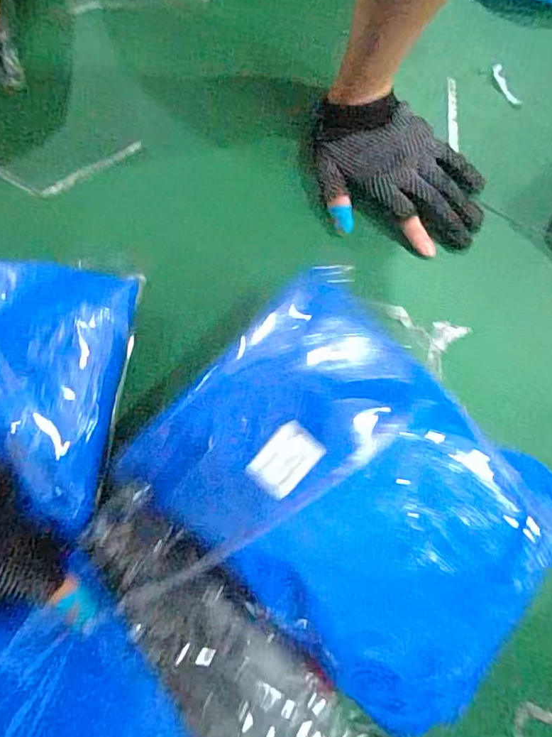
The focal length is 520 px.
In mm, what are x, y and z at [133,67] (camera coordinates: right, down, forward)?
(-136, -290, 475)

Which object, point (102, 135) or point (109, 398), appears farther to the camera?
point (102, 135)

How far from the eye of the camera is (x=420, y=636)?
343mm

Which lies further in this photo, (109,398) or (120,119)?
(120,119)

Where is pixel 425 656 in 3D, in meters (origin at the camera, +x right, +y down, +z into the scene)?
(0.093, 0.177, 0.340)

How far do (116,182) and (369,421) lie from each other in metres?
0.309

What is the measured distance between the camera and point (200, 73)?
48.2cm

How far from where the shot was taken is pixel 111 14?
0.478 metres

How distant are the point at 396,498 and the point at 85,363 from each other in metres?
0.255

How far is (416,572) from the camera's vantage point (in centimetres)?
35.2

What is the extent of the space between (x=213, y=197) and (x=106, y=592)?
331 millimetres

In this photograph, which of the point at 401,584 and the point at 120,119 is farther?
the point at 120,119

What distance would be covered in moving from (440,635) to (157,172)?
16.78 inches

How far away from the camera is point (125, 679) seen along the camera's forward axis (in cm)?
33.8

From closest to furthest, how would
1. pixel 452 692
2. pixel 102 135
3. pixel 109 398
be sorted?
pixel 452 692
pixel 109 398
pixel 102 135

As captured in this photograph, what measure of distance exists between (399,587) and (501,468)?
0.102m

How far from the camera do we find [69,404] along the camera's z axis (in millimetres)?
402

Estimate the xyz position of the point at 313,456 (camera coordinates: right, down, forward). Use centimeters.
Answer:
(2.5, 5.5, 33.9)

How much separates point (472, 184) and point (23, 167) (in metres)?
0.409

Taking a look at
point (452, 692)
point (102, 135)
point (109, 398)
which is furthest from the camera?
point (102, 135)

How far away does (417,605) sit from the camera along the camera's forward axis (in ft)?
1.139

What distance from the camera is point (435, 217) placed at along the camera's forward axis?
1.433ft

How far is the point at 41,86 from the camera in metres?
0.466
